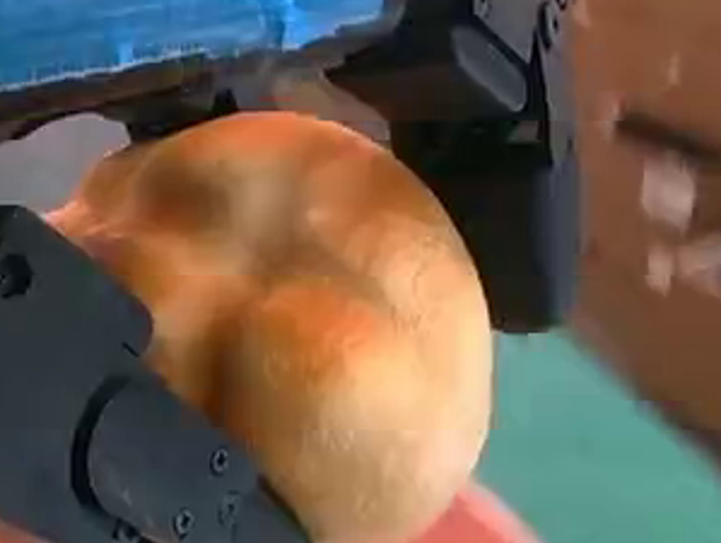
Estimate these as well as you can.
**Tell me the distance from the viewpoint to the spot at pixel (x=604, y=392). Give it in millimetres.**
463

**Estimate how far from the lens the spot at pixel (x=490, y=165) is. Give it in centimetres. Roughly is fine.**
15

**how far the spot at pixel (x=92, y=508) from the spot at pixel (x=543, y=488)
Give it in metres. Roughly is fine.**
0.32

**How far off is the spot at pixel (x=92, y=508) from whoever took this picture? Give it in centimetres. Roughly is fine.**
10

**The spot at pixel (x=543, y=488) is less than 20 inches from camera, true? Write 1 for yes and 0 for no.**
1

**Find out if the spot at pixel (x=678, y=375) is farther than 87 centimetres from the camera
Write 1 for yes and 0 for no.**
1

